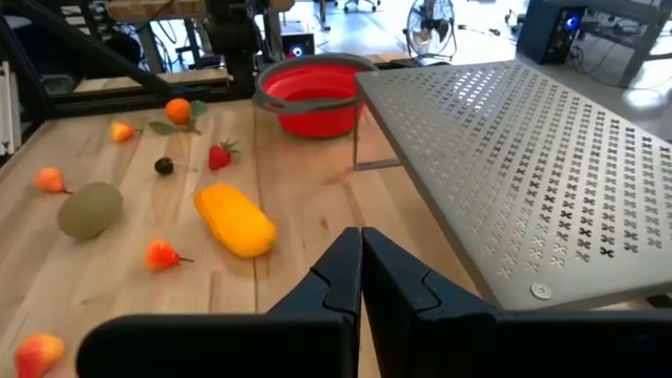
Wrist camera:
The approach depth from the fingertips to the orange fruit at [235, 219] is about 22.3 cm.
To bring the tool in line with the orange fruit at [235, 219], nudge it left.
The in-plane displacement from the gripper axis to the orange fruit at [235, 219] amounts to 11.2 cm left and 9.9 cm down.
